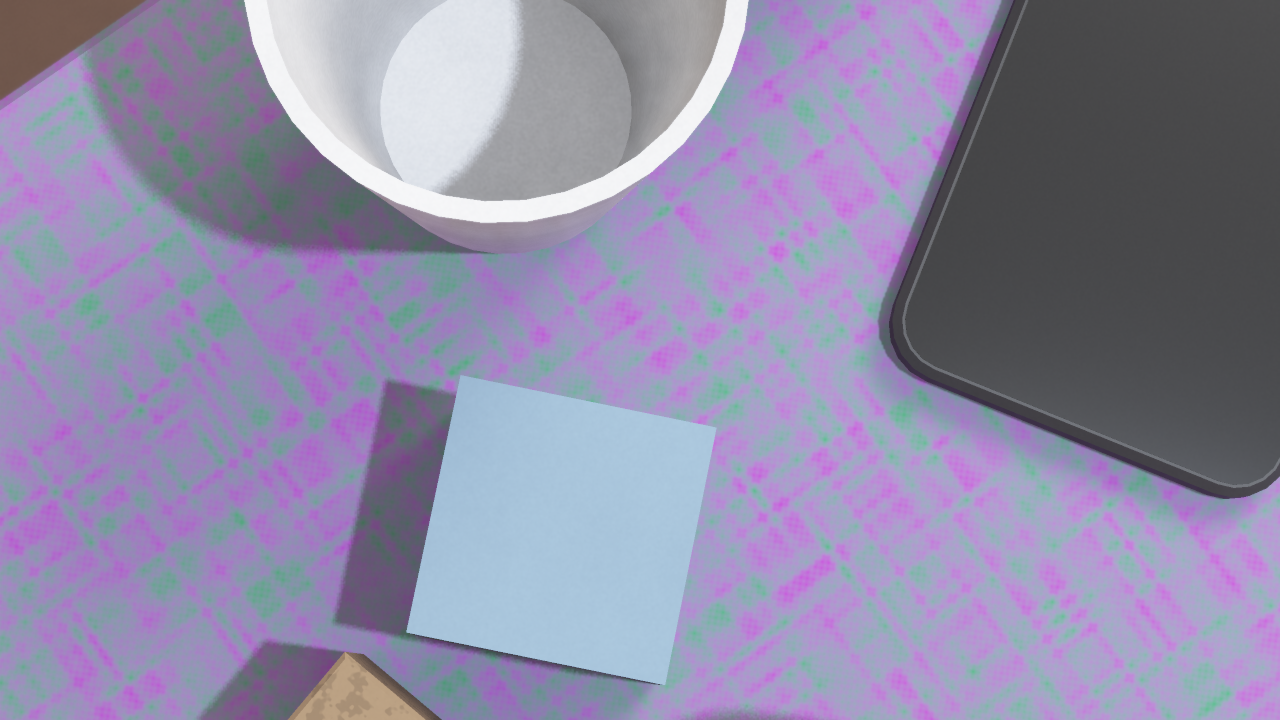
Question: How far off is the cube at <561, 530> from whoever took this picture (inches)? A rough figure will do.
Answer: 17 inches

Question: Depth to pixel <1269, 54>, please. Use inches. A rough figure will do.
Answer: 19 inches

Question: For this image, determine the depth of pixel <709, 513>. Use inches. A rough figure will do.
Answer: 19 inches

Question: I'd like the distance from the camera to pixel <415, 383>. Use inches. A rough figure will do.
Answer: 19 inches

Question: What's the camera depth reading for pixel <230, 444> (inches)? A rough figure will do.
Answer: 19 inches

Question: From the viewpoint of this shot, is pixel <364, 18> under 39 inches away? Yes or no?
Answer: Yes

Question: camera to pixel <1174, 266> distance pls
Use inches. A rough figure will do.
Answer: 19 inches

Question: Could you estimate how far pixel <1146, 47> is from the camera (inches)? A rough figure will do.
Answer: 19 inches

